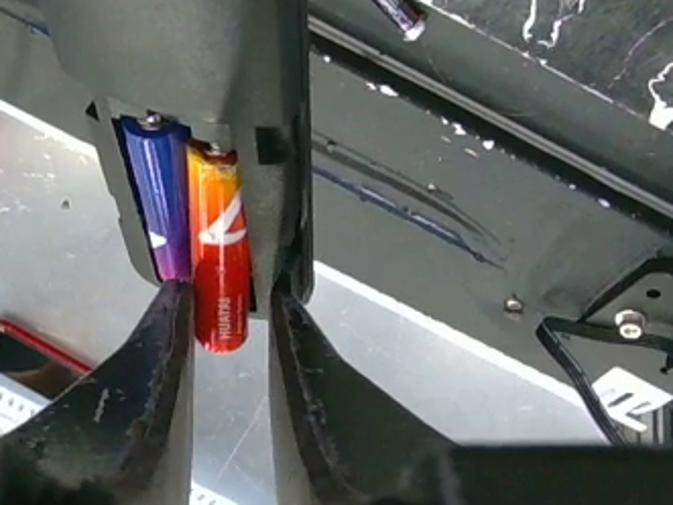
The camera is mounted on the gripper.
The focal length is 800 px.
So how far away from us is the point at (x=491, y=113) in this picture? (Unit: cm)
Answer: 36cm
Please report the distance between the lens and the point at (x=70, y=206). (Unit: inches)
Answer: 18in
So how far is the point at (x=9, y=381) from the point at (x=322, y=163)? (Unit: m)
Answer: 0.41m
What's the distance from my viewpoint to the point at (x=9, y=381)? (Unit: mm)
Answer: 652mm
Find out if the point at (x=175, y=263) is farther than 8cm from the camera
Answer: yes
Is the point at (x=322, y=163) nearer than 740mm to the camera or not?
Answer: yes
